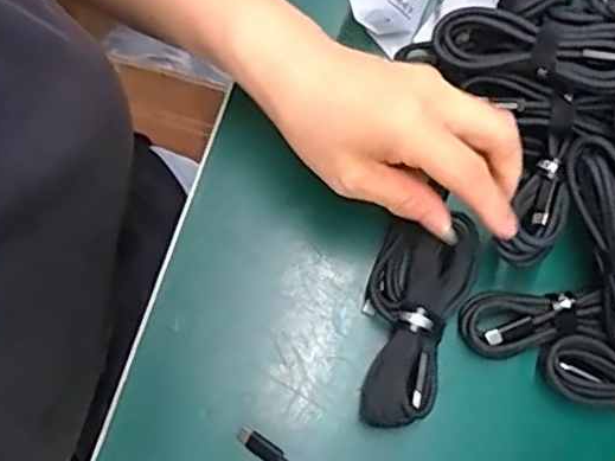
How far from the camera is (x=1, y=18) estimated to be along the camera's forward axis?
265mm

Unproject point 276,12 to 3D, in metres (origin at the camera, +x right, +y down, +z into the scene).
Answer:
(-0.015, -0.110, 0.358)

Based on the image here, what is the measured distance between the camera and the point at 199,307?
1.245 ft

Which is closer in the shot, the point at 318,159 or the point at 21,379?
the point at 21,379

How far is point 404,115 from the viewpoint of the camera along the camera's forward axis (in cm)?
30.7

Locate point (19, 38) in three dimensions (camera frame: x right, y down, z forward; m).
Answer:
(-0.109, -0.072, 0.272)

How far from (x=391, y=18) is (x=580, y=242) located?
0.168 meters

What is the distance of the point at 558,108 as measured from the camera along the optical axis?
0.363 m

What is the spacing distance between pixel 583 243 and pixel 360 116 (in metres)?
0.157

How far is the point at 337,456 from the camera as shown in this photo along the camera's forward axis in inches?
14.36

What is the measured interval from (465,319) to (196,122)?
592mm

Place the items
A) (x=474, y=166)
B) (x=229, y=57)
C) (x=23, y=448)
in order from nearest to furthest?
(x=23, y=448) → (x=474, y=166) → (x=229, y=57)

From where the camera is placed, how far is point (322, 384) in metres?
0.374

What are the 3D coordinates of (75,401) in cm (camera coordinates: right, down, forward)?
(-9.7, 7.1, 29.8)

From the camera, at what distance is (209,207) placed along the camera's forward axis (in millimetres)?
399

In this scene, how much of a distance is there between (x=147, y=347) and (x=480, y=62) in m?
0.235

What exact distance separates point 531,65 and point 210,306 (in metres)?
0.211

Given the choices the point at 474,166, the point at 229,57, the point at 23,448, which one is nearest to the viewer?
the point at 23,448

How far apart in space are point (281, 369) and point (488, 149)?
0.156 m

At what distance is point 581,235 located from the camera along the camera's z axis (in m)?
0.384

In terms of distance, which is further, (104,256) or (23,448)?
(104,256)

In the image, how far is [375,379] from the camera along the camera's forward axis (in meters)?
0.352
